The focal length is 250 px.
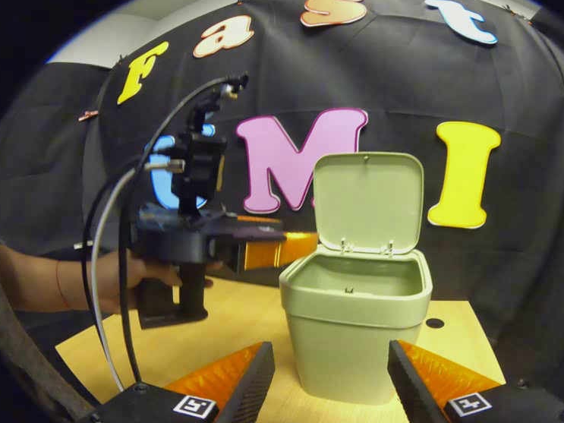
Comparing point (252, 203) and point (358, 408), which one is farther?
point (252, 203)

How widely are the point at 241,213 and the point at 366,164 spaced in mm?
425

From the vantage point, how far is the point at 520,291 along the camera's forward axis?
424mm

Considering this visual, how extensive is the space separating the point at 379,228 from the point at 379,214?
0.028m

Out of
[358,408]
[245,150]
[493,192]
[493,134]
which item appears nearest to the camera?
[358,408]

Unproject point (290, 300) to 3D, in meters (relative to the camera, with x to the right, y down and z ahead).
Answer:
(0.007, 0.119, 0.275)

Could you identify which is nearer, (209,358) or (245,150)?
(209,358)

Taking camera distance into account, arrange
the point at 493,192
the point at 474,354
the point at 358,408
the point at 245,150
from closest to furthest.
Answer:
the point at 358,408
the point at 474,354
the point at 493,192
the point at 245,150

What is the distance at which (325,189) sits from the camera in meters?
0.432

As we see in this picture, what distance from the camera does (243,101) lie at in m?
0.621

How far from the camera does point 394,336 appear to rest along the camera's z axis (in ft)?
0.722

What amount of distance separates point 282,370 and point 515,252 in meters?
0.685

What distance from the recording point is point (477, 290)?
19.79 inches

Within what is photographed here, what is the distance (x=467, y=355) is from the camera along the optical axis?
32.2cm

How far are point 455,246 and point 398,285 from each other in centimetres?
25.1

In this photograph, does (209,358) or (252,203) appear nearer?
(209,358)

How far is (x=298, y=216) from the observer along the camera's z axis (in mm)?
646

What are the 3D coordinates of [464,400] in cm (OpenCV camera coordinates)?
(6.0, 7.4, 4.1)

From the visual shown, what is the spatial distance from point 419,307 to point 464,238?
42.0 centimetres

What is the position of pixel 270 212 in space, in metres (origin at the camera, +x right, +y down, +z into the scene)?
(-0.032, 0.002, 0.675)

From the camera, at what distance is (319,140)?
0.569m

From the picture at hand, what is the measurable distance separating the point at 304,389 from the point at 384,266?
300 mm

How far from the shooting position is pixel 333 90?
20.73 inches
